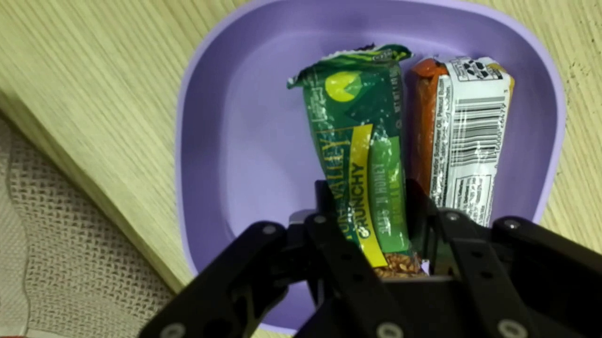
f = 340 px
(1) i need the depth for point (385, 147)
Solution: 140 mm
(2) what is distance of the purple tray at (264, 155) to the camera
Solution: 196 mm
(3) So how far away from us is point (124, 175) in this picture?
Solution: 204 mm
